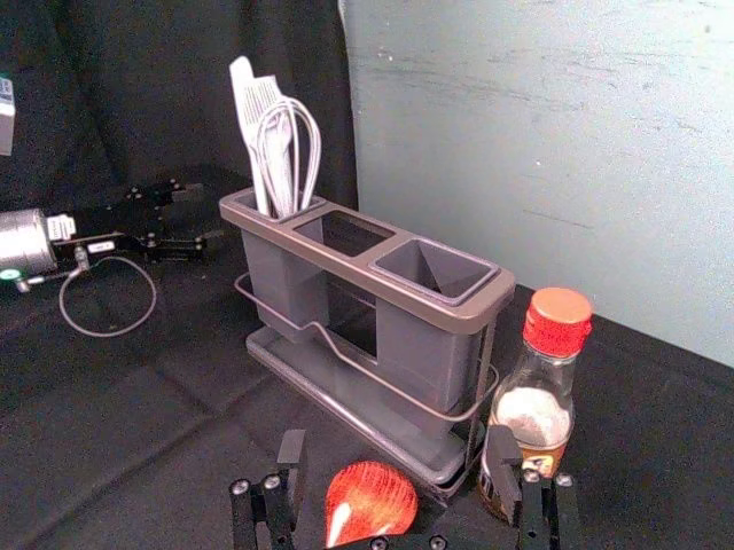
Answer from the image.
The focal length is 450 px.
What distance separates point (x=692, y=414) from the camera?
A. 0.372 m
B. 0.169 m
A
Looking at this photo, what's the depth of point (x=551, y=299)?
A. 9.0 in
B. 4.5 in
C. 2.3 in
A
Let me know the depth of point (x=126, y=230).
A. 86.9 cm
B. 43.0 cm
B
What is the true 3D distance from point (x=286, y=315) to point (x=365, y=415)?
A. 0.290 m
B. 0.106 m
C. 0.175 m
B
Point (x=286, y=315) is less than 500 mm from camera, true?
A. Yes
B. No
A
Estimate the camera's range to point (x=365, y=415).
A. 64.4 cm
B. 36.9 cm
B
